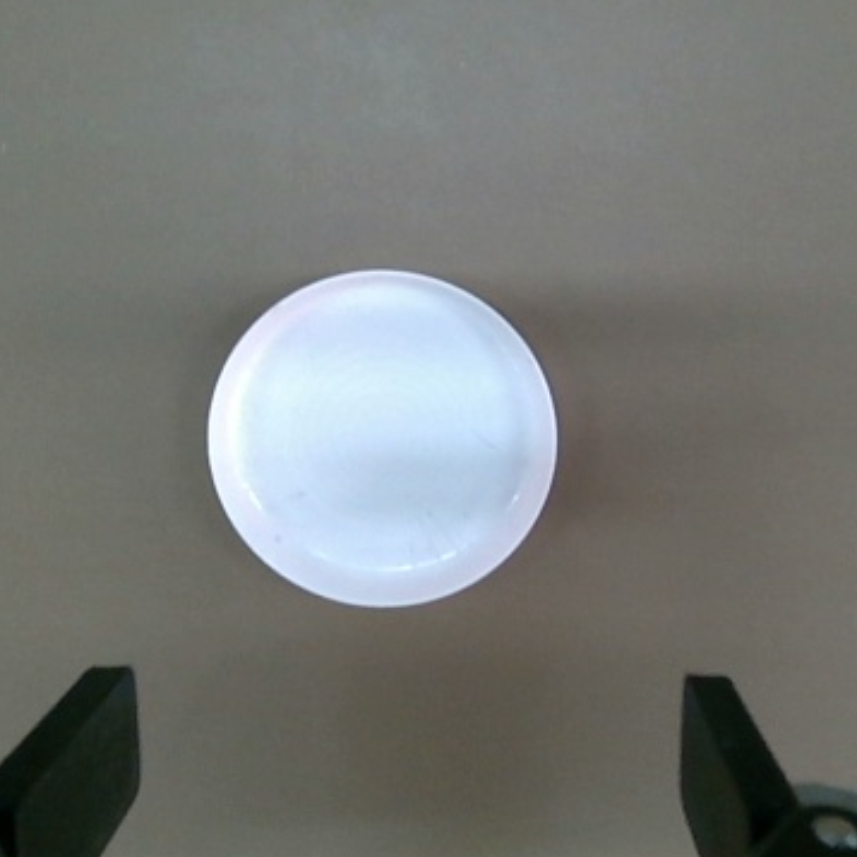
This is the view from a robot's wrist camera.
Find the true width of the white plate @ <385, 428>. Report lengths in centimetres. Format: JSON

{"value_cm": 18.3}

